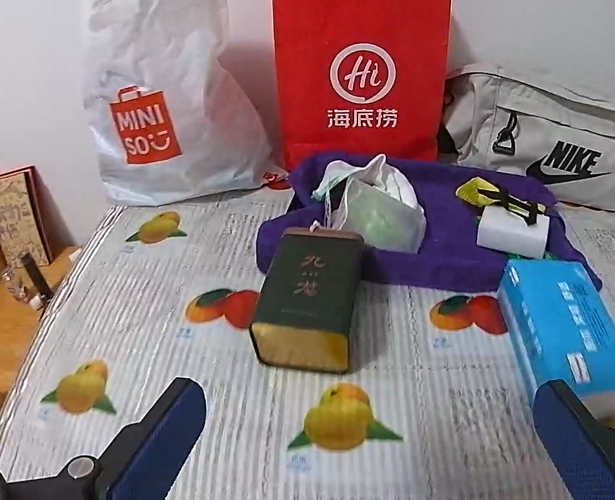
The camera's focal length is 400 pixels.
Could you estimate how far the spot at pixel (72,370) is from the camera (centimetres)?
Looks like 34.0 cm.
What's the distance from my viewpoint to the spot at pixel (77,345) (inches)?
It's roughly 14.3 in from the lens.
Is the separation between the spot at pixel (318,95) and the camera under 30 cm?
No.
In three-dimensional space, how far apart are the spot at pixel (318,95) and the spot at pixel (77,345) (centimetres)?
I'd say 42.6 cm.
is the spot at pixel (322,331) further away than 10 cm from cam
Yes.
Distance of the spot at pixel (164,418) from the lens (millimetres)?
Depth: 89 mm.
